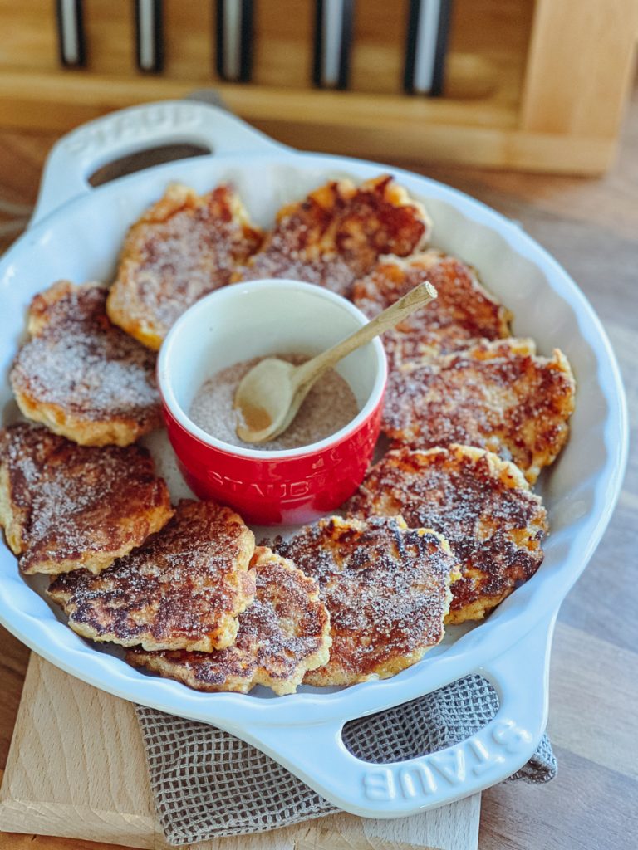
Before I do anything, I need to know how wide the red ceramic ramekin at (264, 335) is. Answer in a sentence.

I'd say 8.7 cm.

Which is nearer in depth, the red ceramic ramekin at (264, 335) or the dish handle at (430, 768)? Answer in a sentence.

It's the dish handle.

